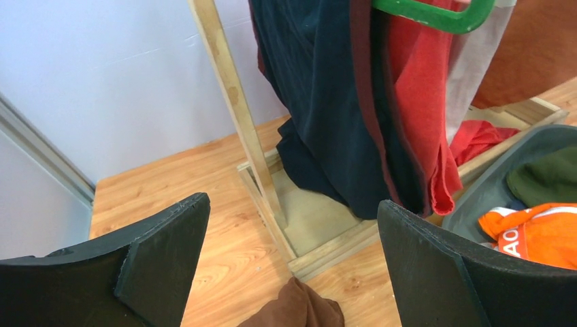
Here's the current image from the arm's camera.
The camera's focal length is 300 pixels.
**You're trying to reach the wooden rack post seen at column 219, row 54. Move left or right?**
left

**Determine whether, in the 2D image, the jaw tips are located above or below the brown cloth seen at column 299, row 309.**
Above

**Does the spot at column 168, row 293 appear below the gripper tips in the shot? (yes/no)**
Yes

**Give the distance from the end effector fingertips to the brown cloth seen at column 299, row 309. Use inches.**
10.8

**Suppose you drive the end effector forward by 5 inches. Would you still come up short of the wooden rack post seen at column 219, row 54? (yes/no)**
Yes

